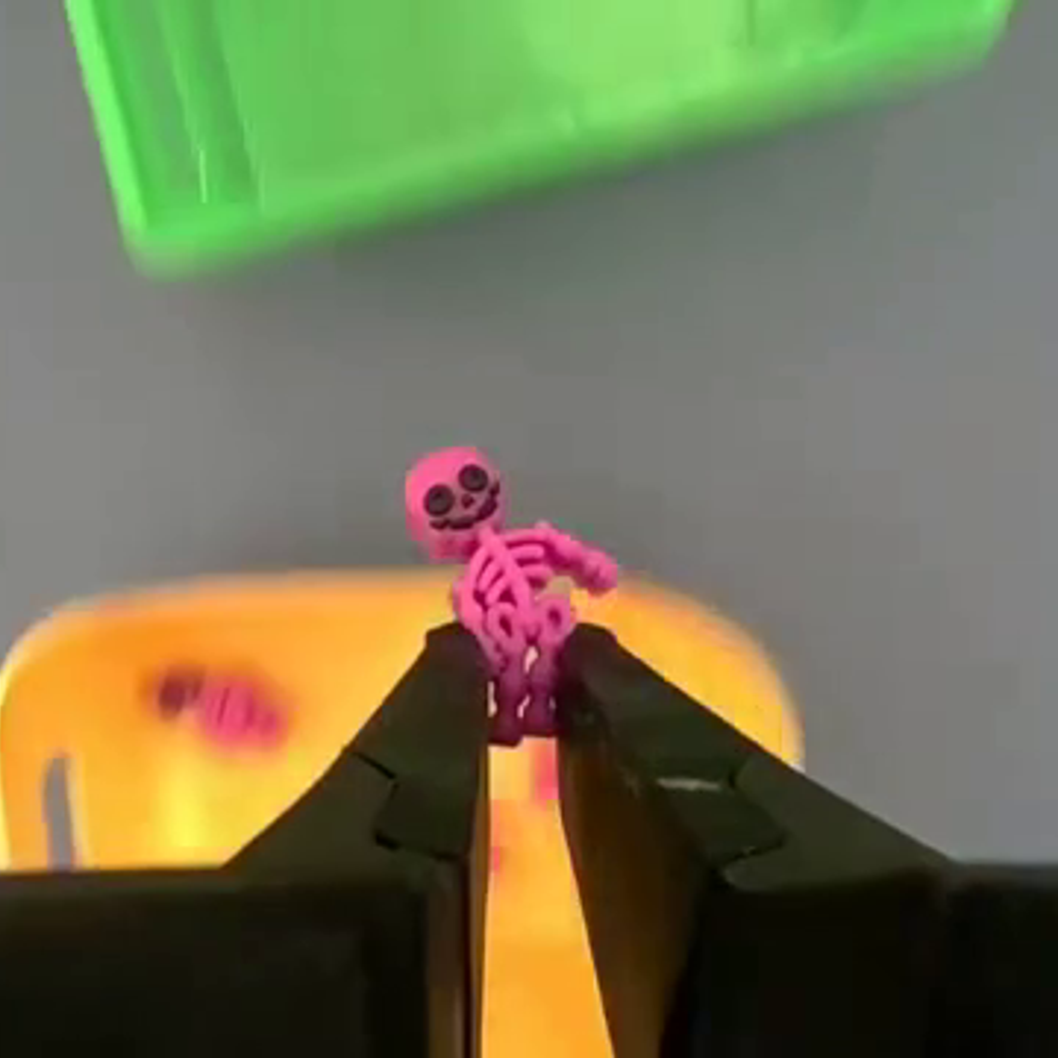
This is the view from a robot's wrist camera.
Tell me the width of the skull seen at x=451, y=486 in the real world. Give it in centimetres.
About 1.2 centimetres
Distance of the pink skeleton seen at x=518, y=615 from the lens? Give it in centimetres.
About 10.5 centimetres
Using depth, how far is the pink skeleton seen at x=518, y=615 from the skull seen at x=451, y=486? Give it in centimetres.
About 1.8 centimetres
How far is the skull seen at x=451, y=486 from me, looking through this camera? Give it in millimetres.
About 113 millimetres
